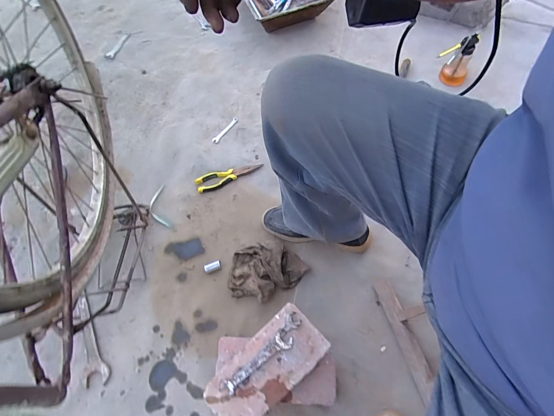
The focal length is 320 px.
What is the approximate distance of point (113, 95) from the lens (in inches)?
40.71

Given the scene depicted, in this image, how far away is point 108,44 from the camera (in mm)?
1165

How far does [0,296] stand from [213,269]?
417mm

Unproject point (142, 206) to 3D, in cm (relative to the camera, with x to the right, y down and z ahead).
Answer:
(-36.0, -0.5, 85.7)

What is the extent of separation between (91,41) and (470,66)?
1.309m

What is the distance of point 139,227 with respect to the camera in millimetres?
786

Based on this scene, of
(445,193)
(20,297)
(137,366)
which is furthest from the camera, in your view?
(137,366)

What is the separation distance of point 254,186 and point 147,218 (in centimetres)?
28.9

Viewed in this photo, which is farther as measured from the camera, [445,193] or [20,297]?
[20,297]

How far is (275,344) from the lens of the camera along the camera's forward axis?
1.933ft

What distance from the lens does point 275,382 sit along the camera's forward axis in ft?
1.886

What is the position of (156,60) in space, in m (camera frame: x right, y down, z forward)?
(-0.429, -0.524, 1.139)

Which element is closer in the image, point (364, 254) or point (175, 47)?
point (364, 254)

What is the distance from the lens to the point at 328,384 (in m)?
0.622

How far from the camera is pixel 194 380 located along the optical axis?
67.3 cm

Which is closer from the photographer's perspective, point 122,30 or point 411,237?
point 411,237

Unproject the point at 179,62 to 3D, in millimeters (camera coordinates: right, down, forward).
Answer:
(-344, -512, 1131)

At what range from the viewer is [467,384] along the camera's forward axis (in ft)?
1.027

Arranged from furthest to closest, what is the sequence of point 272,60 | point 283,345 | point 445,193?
point 272,60 > point 283,345 > point 445,193

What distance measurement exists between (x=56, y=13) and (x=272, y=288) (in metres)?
0.726

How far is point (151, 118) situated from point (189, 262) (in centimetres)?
49.8

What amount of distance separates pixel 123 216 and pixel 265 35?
795 mm

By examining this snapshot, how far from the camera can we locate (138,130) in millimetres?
979
